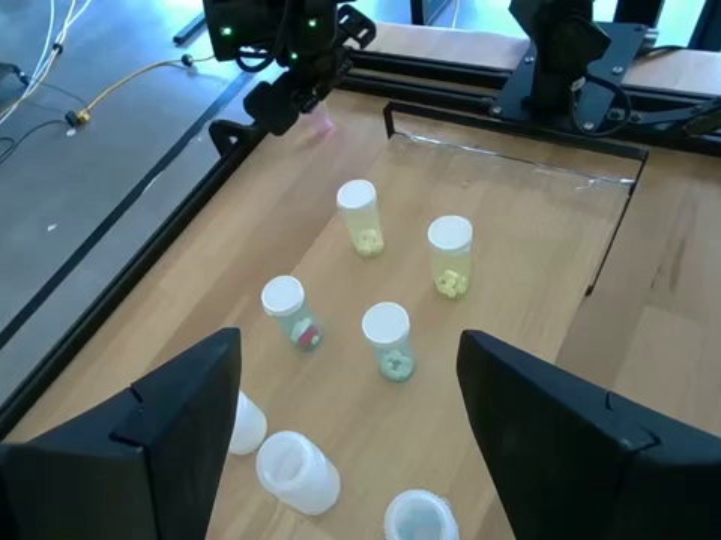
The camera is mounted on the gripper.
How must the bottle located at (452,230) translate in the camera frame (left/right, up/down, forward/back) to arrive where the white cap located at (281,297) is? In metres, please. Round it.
0.10 metres left, then 0.04 metres down, then 0.01 metres forward
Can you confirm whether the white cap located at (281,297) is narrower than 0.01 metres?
no
